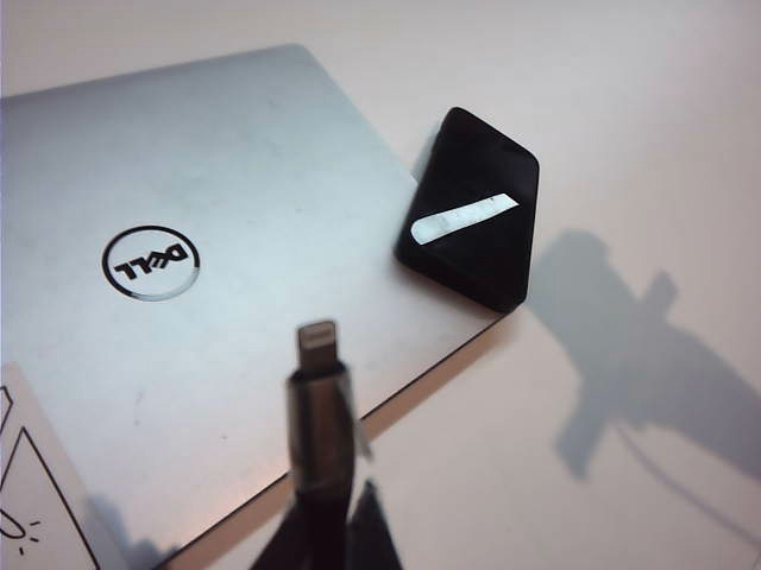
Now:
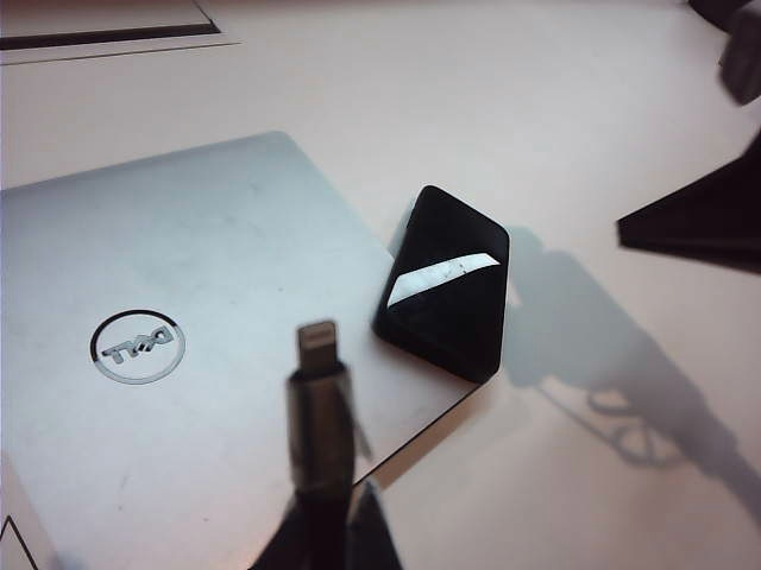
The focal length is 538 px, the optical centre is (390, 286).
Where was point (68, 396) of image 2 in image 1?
[80, 310]
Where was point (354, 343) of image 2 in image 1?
[375, 267]
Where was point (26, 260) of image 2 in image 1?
[33, 171]
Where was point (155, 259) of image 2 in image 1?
[167, 175]
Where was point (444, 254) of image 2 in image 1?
[470, 181]
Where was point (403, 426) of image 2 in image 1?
[425, 353]
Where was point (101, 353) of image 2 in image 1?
[113, 268]
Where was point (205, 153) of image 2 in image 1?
[217, 66]
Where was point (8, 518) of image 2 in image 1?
[23, 429]
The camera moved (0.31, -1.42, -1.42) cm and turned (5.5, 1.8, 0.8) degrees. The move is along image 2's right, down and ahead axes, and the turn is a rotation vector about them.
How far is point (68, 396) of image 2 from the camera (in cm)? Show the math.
Match in image 1: (80, 310)
Lens distortion: small
With the camera's turn undone = (80, 310) rotated by (-5.5, -1.8, -0.8) degrees = (55, 368)
Disparity in y = 368 - 396 = -28 px
Pixels from centre = 368 - 286 = 82 px
Depth = (focal length · move down - pixels from centre · move ahead) / disparity = (538 · (-1.42) - 82 · (-1.42)) / (-28) = (-763.96 - (-116.44)) / (-28) = -647.52 / (-28) = 23.1 cm
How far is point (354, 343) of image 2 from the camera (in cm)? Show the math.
Match in image 1: (375, 267)
Lens distortion: small
With the camera's turn undone = (375, 267) rotated by (-5.5, -1.8, -0.8) degrees = (358, 319)
Disparity in y = 319 - 343 = -24 px
Pixels from centre = 319 - 286 = 33 px
Depth = (focal length · move down - pixels from centre · move ahead) / disparity = (538 · (-1.42) - 33 · (-1.42)) / (-24) = (-763.96 - (-46.86)) / (-24) = -717.1 / (-24) = 29.9 cm
